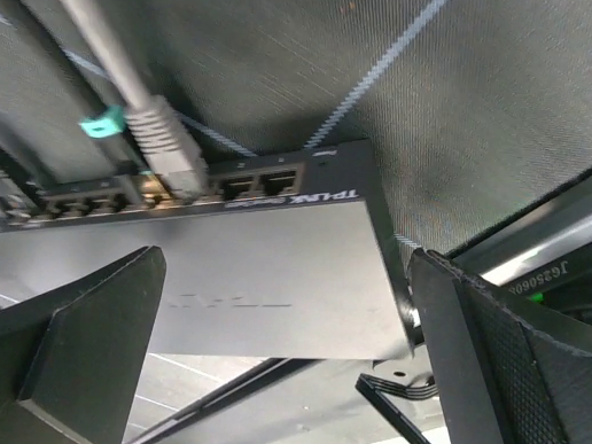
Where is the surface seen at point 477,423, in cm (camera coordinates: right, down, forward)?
(4.1, 4.5, 10.2)

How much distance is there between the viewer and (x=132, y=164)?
5.58 inches

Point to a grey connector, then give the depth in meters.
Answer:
[169,146], 0.129 meters

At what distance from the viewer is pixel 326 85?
12.5 centimetres

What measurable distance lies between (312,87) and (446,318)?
7.4cm

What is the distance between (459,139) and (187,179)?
83mm

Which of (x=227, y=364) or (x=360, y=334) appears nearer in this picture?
(x=360, y=334)

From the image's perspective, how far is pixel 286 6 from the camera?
0.110 m

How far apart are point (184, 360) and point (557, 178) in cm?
25.5

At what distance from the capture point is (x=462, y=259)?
174 millimetres

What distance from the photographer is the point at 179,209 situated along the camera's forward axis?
5.66 inches

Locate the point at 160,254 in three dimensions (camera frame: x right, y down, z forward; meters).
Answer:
(-0.043, 0.010, 0.141)

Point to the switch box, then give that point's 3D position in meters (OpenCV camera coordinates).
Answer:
[235, 266], at (-0.021, 0.015, 0.155)

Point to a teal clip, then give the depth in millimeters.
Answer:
[98, 123], 129 millimeters

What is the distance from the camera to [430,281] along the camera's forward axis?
0.451 ft

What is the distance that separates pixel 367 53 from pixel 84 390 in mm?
103

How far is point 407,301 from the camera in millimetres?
170

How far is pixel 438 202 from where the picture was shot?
0.501 ft

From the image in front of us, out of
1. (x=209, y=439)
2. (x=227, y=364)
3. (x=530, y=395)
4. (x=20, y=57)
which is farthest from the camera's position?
(x=209, y=439)
